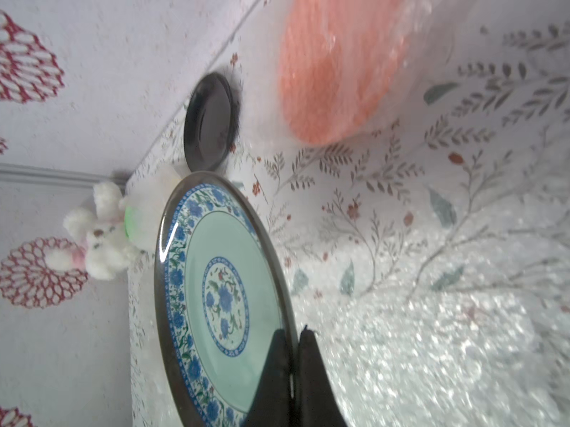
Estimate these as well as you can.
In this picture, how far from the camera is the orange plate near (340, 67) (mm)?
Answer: approximately 192 mm
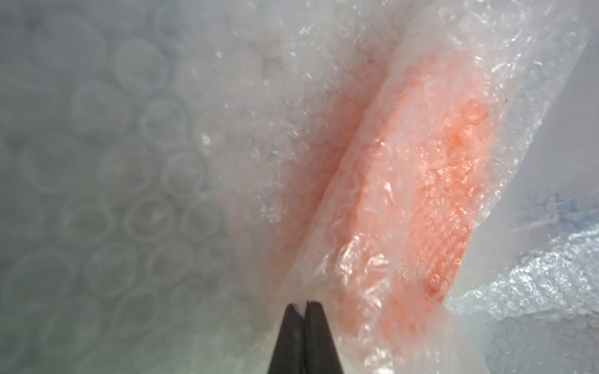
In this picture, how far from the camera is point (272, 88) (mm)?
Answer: approximately 84 mm
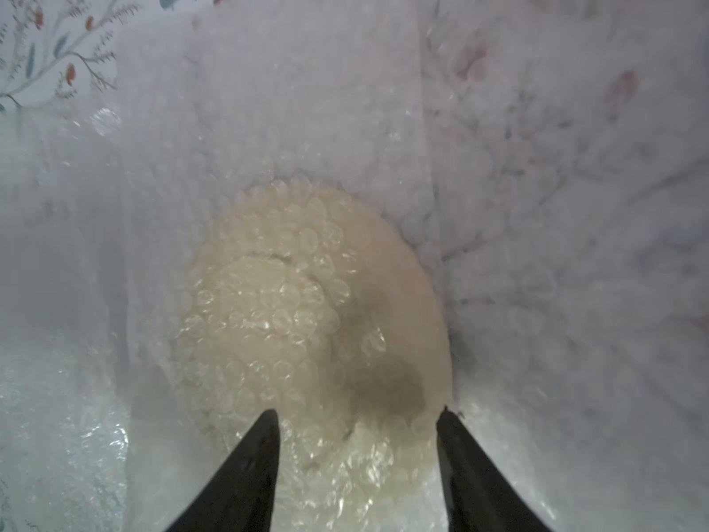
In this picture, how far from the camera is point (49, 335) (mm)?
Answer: approximately 272 mm
